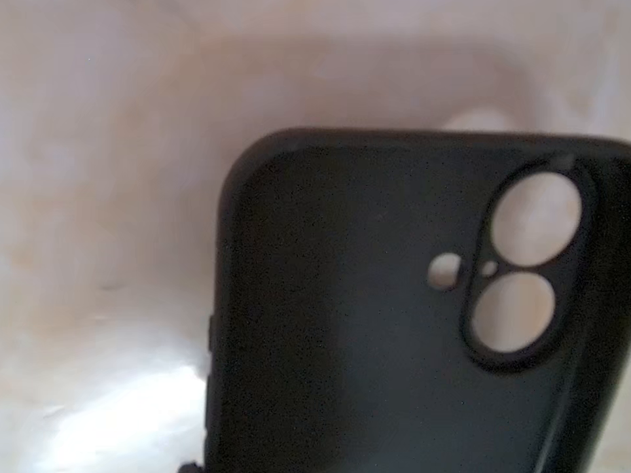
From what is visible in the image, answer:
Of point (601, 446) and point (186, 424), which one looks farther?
point (601, 446)

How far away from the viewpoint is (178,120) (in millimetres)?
92

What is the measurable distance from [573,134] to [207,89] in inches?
3.06

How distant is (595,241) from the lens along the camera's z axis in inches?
4.50

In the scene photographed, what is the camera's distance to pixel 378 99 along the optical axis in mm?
99

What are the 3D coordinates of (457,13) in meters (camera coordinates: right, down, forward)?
(0.026, -0.041, 0.097)

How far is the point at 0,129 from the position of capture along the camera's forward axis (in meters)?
0.084

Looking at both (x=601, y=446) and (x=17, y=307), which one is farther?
(x=601, y=446)

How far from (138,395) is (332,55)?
9.0cm

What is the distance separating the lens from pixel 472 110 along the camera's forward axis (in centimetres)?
10.3

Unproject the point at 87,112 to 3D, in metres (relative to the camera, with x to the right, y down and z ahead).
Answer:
(-0.049, -0.025, 0.087)

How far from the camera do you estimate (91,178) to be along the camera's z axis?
0.299ft

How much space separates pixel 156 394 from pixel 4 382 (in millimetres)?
41

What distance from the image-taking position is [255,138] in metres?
0.096

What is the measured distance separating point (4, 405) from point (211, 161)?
0.084 metres

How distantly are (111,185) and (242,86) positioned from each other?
35 mm

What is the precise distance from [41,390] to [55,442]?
1.6 cm

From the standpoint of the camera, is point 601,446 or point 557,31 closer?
point 557,31

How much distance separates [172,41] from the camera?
0.287 feet

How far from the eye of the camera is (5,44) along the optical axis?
8.0 centimetres

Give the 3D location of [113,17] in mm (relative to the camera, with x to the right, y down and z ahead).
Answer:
(-41, -42, 84)
